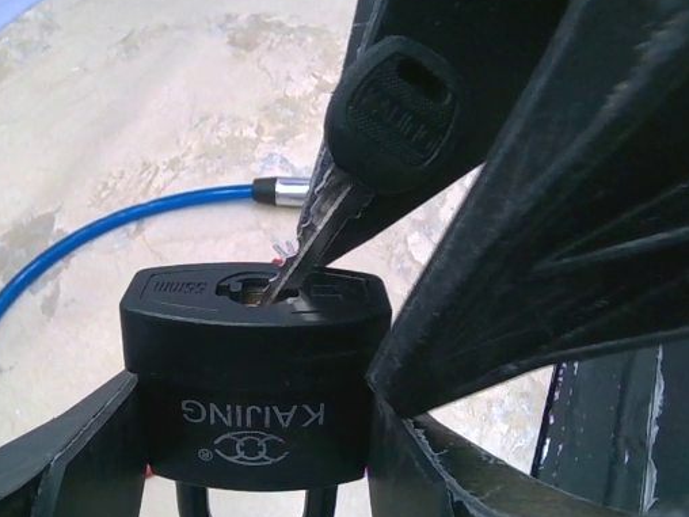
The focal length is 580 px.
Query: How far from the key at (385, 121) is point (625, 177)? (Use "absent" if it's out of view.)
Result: around 5.6 centimetres
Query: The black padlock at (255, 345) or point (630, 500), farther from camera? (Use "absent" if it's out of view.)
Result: point (630, 500)
